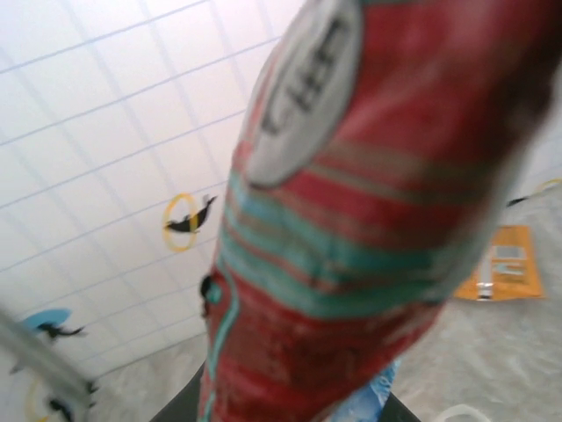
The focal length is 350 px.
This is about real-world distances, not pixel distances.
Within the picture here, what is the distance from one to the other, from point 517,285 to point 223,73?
53.5cm

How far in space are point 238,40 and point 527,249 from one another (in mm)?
558

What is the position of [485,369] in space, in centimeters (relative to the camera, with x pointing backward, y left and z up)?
(-47.6, -28.7, -21.9)

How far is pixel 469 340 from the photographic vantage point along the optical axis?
0.512 metres

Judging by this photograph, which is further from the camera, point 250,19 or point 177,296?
point 177,296

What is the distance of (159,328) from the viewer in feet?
2.159

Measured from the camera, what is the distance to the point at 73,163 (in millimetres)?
462

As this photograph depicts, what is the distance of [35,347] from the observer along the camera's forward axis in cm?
58.6

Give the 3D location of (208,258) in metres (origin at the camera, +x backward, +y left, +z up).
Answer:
(-0.604, 0.125, -0.081)

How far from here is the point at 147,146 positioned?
18.77 inches

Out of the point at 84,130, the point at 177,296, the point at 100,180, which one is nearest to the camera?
the point at 84,130

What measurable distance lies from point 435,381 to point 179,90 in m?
0.533

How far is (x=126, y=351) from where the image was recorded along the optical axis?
26.27 inches

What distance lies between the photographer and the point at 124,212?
51.8 centimetres

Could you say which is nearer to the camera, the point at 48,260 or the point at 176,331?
the point at 48,260

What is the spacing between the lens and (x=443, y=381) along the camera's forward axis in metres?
0.480

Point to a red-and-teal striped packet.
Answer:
[351, 220]

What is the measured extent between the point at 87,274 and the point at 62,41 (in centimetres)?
34.7
